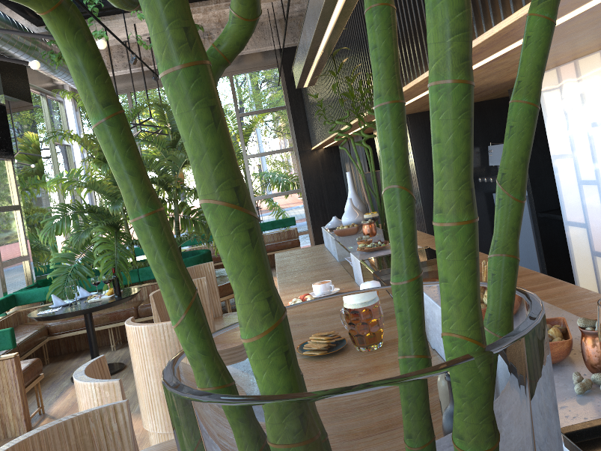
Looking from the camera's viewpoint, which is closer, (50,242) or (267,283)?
(267,283)

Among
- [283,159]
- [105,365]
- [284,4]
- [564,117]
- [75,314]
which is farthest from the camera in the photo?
[283,159]

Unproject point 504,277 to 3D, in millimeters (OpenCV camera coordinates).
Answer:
(112, 28, 364)

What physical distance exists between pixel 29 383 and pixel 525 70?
6190 millimetres

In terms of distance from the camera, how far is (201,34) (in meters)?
11.7

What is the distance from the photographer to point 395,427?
0.27m

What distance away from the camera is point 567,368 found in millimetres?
1269

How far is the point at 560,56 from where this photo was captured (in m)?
3.57

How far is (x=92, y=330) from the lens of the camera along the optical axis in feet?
23.2

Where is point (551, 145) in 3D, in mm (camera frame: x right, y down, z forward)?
(1748, -550, 4509)

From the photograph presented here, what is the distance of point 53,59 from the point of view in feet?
25.2

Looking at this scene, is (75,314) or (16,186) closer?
(75,314)

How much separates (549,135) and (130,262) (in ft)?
20.0

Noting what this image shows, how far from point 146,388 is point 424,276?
1.41m

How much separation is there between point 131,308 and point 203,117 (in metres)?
8.02

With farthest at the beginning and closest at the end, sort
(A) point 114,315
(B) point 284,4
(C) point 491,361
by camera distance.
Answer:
(B) point 284,4
(A) point 114,315
(C) point 491,361

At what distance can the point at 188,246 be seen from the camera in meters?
12.8

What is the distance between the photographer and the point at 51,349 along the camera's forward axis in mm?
8466

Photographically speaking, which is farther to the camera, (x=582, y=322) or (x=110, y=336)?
(x=110, y=336)

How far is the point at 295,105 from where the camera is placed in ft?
41.0

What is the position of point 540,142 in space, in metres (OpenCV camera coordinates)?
(2.01, -0.69, 5.46)

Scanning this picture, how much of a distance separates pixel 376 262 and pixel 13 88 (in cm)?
739

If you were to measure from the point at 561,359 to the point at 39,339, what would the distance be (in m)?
7.27
